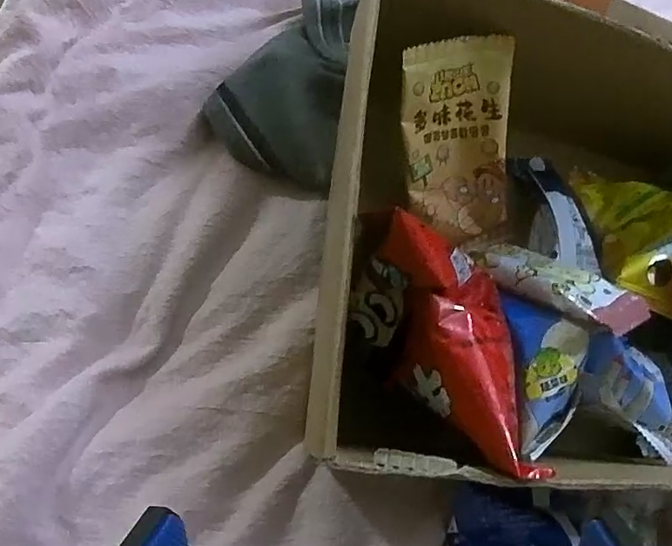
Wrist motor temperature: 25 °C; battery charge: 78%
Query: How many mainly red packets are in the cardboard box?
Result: Just one
Query: Nearer to camera: point (x=432, y=475), or point (x=28, y=513)?
Result: point (x=432, y=475)
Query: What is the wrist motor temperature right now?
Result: The wrist motor temperature is 25 °C.
Query: how much further back is point (x=105, y=226) compared to point (x=661, y=70)
(Unit: millimetres) Digits only.
Result: 66
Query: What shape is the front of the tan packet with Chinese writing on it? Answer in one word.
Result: Rectangular
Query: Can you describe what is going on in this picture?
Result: An open cardboard box holding colourful snack packets sits on a wrinkled pale pink cloth. The packets include red, blue, yellow and tan ones. A dark grey piece of fabric lies beside the box, and blue and black gripper tips show at the bottom edge.
Query: How far is the pink bedspread @ (x=100, y=300) from where the picture was taken, in millimetres? Digits only.
Result: 248
Query: Estimate the distance from the camera to point (x=90, y=55). (Unit: millimetres) Digits only.
Result: 323
